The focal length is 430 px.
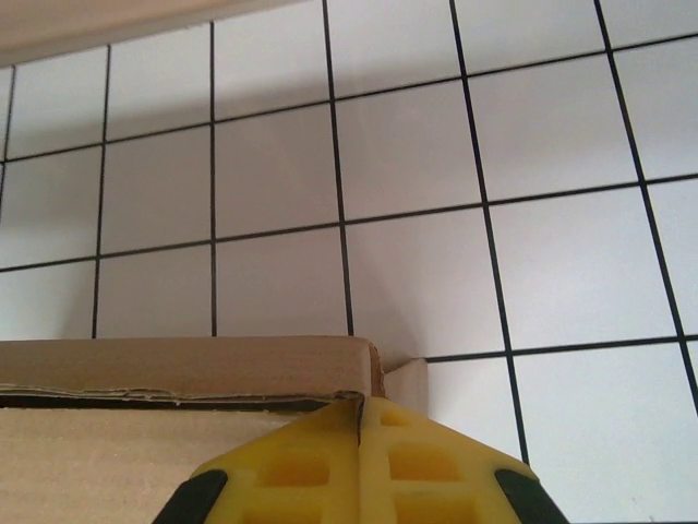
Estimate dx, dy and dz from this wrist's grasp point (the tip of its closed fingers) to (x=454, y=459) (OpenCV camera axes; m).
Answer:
(0.014, -0.004, -0.026)

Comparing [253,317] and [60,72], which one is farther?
[60,72]

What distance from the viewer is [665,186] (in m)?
0.275

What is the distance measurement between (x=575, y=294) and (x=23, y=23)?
1.709 ft

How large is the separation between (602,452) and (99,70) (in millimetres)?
486

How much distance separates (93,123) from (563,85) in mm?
380

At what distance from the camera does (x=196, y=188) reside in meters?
0.338

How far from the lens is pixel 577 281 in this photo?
27.3 cm

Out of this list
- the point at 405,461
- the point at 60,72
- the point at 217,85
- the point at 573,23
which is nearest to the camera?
the point at 405,461

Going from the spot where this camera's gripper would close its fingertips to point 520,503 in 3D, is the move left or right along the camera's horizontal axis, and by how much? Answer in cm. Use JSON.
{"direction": "right", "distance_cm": 2.0}

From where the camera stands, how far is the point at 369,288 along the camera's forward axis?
0.973 feet

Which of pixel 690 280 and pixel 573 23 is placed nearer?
pixel 690 280

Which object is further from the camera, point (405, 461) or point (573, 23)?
point (573, 23)

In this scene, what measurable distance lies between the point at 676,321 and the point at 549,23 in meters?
0.224

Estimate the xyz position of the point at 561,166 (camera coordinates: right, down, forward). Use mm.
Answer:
(144, -68, 290)

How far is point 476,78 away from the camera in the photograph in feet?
1.032

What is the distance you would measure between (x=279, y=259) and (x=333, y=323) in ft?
0.202

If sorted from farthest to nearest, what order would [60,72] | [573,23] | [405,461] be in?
[60,72]
[573,23]
[405,461]

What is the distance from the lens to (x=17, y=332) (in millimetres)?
341

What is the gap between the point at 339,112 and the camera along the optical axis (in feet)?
1.080

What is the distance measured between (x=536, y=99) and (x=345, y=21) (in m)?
0.163

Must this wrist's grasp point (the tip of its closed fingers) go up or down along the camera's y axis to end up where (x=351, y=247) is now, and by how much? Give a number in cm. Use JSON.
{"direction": "up", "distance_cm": 4.8}

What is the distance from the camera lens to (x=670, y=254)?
0.873 ft

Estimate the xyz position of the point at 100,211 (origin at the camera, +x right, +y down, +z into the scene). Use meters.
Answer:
(-0.203, -0.045, 0.351)

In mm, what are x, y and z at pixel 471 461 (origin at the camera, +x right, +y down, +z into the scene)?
(19, 30, 65)

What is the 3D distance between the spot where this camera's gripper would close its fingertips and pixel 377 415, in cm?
1.3

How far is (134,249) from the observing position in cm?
33.7
